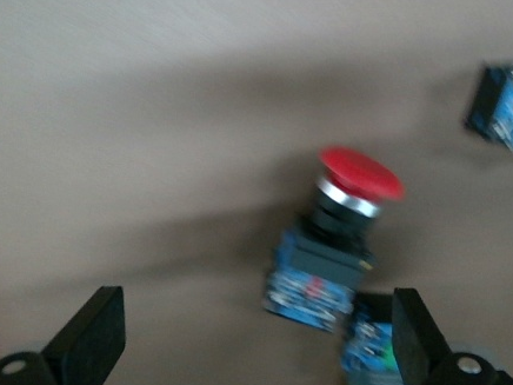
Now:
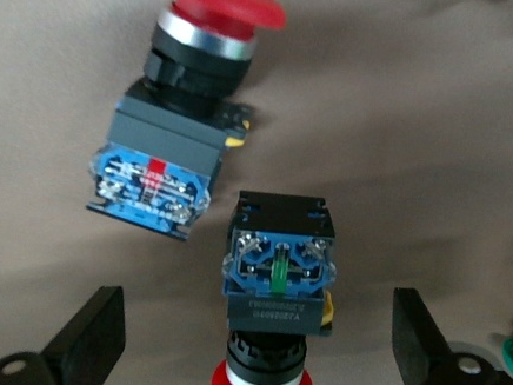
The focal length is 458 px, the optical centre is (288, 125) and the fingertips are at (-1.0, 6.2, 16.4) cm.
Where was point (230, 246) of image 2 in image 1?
[353, 334]
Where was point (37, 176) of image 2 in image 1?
[218, 283]
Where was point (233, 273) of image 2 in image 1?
[359, 354]
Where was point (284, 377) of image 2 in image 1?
out of view
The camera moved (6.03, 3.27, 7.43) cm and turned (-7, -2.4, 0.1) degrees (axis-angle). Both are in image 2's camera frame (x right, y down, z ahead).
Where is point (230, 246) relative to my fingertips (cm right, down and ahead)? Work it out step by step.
Same point in image 1: (353, 334)
Lens distortion: small
Without the rotation = (353, 334) rotated by (7, 2.4, -0.1) degrees = (370, 271)
Parallax in x = 370 − 230 = 140 px
Pixels from centre = 370 − 288 = 82 px
Depth = (focal length × move right − pixels from centre × move ahead) ÷ parallax = (458 × 6.03 − 82 × 7.43) ÷ 140 = (2761.74 − 609.26) ÷ 140 = 2152.48 ÷ 140 = 15.4 cm
Right of the camera = (x − centre x) × depth ÷ focal length = (230 − 288) × 15.4 ÷ 458 = -2.0 cm
Down from the camera = (y − centre y) × depth ÷ focal length = (246 − 125) × 15.4 ÷ 458 = 4.1 cm
From the fingertips = (right, down, depth) − fingertips = (-2.0, 4.1, 15.4) − (-1.0, 6.2, 16.4) = (-1.0, -2.1, -1.0) cm
Would closing now pinch that exact spot? no
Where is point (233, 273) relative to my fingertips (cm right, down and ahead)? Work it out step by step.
Same point in image 1: (359, 354)
Lens distortion: small
Without the rotation = (359, 354) rotated by (7, 2.4, -0.1) degrees = (375, 289)
Parallax in x = 375 − 233 = 142 px
Pixels from centre = 375 − 288 = 87 px
Depth = (focal length × move right − pixels from centre × move ahead) ÷ parallax = (458 × 6.03 − 87 × 7.43) ÷ 142 = (2761.74 − 646.41) ÷ 142 = 2115.33 ÷ 142 = 14.9 cm
Right of the camera = (x − centre x) × depth ÷ focal length = (233 − 288) × 14.9 ÷ 458 = -1.8 cm
Down from the camera = (y − centre y) × depth ÷ focal length = (273 − 125) × 14.9 ÷ 458 = 4.8 cm
From the fingertips = (right, down, depth) − fingertips = (-1.8, 4.8, 14.9) − (-1.0, 6.2, 16.4) = (-0.8, -1.4, -1.5) cm
Would closing now pinch that exact spot? maybe
